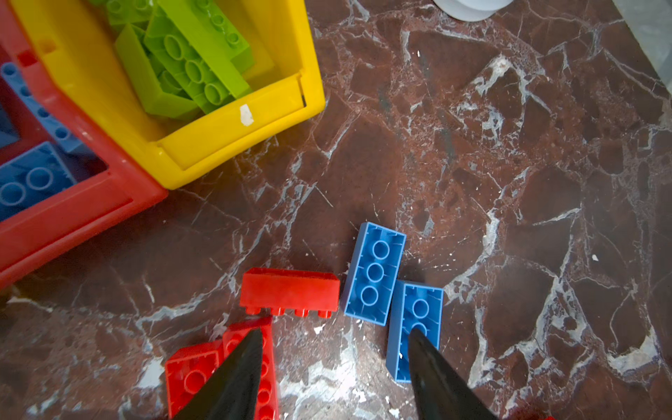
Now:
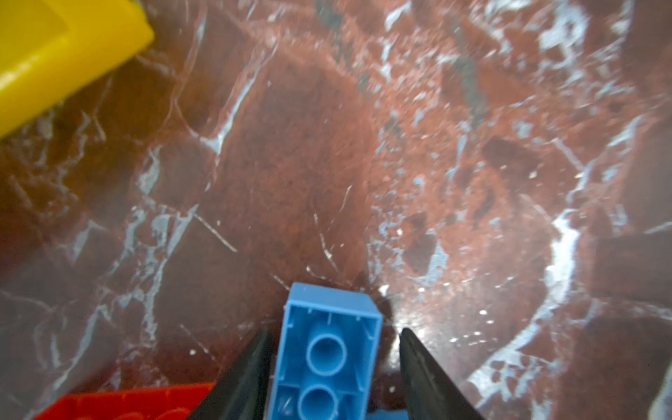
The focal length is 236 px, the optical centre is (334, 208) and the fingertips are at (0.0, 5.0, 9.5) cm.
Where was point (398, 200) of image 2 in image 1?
[411, 192]
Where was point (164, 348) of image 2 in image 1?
[293, 250]
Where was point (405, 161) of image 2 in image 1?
[416, 174]
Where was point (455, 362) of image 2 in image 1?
[435, 278]
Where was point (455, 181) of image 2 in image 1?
[439, 187]
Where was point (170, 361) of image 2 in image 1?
[295, 257]
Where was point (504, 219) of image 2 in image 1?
[462, 209]
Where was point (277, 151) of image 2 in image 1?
[356, 161]
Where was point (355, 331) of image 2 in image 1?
[392, 243]
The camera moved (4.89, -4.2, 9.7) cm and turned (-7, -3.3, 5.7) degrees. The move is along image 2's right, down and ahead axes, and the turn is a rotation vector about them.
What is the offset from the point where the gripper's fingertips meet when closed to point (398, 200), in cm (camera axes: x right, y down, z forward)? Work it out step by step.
Match in image 1: (411, 192)
Lens distortion: small
Corrected for the turn = (411, 192) rotated by (7, 3.3, -5.7) degrees = (424, 153)
Shift in y = 153 − 200 = -47 px
Pixels from centre = 153 − 208 = -55 px
Depth = (focal length × move down − pixels from centre × move ahead) / shift = (236 × (-4.2) − (-55) × 9.7) / (-47) = (-991.2 − (-533.5)) / (-47) = -457.7 / (-47) = 9.7 cm
Right of the camera = (x − centre x) × depth / focal length = (398 − 334) × 9.7 / 236 = 2.6 cm
Down from the camera = (y − centre y) × depth / focal length = (200 − 208) × 9.7 / 236 = -0.3 cm
From the fingertips = (right, down, depth) − fingertips = (2.6, -0.3, 9.7) − (0.0, 5.0, 9.5) = (2.6, -5.3, 0.2) cm
Between the fingers? no
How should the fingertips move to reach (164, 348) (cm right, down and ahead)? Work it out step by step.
Match in image 1: (293, 250)
Lens distortion: small
Corrected for the turn = (293, 250) rotated by (7, 3.3, -5.7) degrees = (310, 224)
Shift in x = 310 − 164 = 146 px
Pixels from centre = 310 − 334 = -24 px
Depth = (focal length × move right − pixels from centre × move ahead) / shift = (236 × 4.89 − (-24) × 9.7) / 146 = (1154.04 − (-232.8)) / 146 = 1386.84 / 146 = 9.5 cm
Right of the camera ≈ -6.8 cm
Down from the camera ≈ 5.3 cm
From the fingertips = (right, down, depth) − fingertips = (-6.8, 5.3, 9.5) − (0.0, 5.0, 9.5) = (-6.8, 0.3, 0.0) cm
Between the fingers? no
